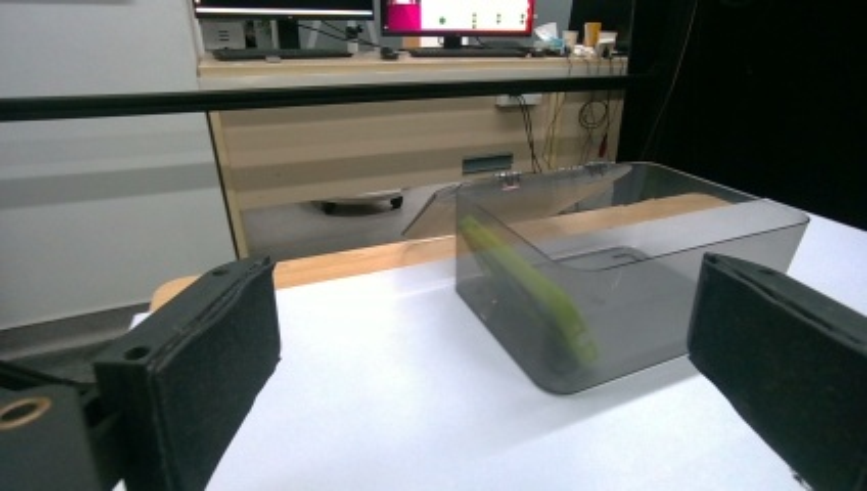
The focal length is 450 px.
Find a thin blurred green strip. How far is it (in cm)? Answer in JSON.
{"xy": [546, 295], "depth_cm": 27.4}
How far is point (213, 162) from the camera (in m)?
1.270
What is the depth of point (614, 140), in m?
1.782
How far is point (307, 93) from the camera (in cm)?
102.0
